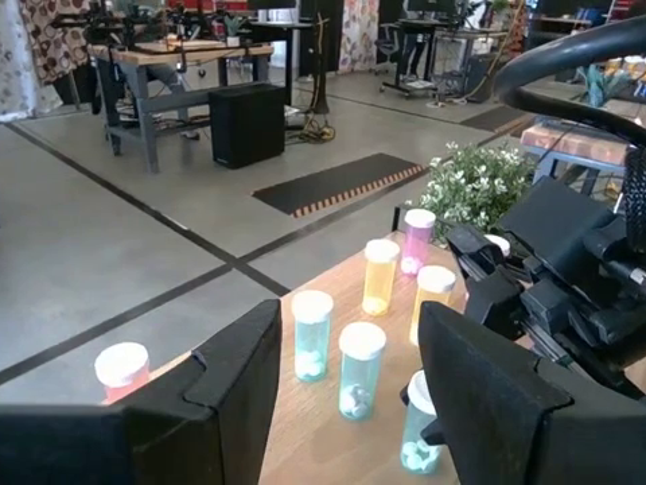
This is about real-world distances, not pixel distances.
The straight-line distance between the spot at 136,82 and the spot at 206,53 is 1.8 ft.
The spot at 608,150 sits 4.6 ft from the camera.
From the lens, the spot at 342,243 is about 7.9 ft away.
